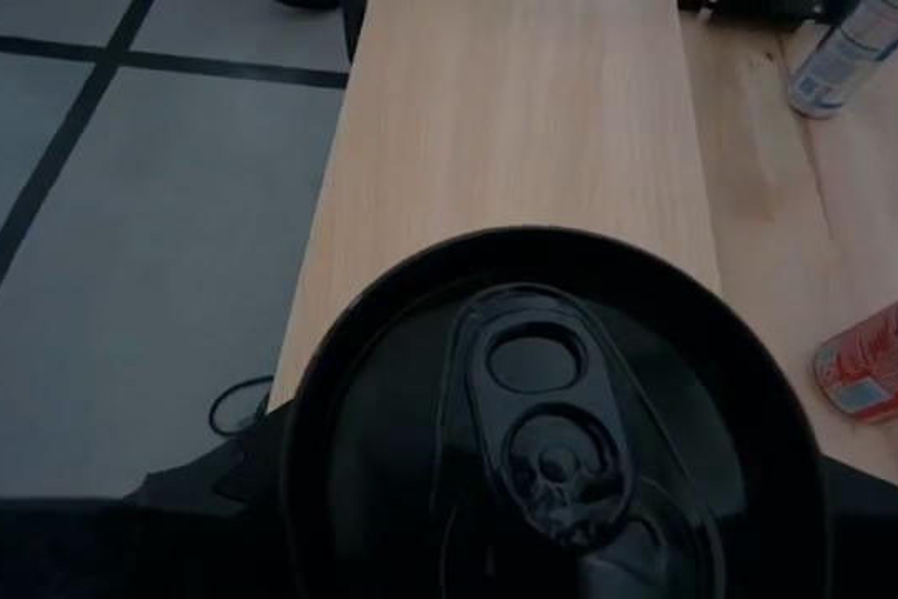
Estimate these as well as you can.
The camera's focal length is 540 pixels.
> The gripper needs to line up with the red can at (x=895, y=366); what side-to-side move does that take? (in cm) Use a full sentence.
To line the gripper up with the red can at (x=895, y=366), it needs to move 26.2 centimetres to the right.
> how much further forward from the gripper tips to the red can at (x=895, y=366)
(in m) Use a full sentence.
The forward offset of the red can at (x=895, y=366) from the gripper's fingertips along the tool axis is 0.195 metres.
